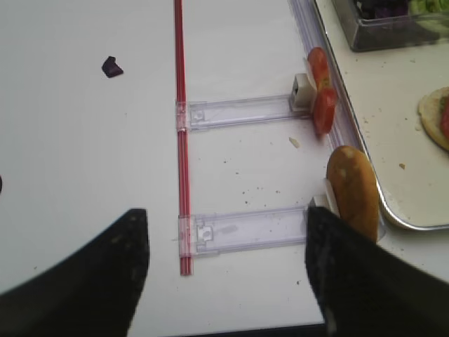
Only counting the approach direction, the red strip at (183, 142) is forward of the fingertip plane by 258 mm.
From the hand's current position, the red strip at (183, 142) is to the left.
